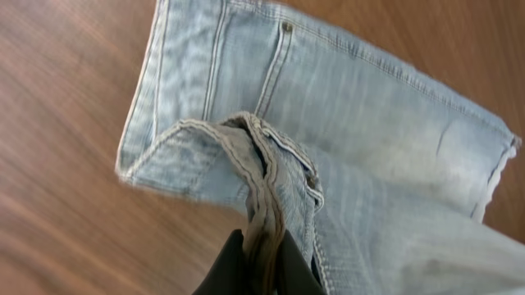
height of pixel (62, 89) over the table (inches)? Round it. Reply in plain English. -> Pixel (62, 89) is 0 inches above the table.
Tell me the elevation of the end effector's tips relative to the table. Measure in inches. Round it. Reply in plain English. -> To bring its tips level with the table, the hand must descend 5 inches.
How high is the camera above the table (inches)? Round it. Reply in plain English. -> The camera is 8 inches above the table.
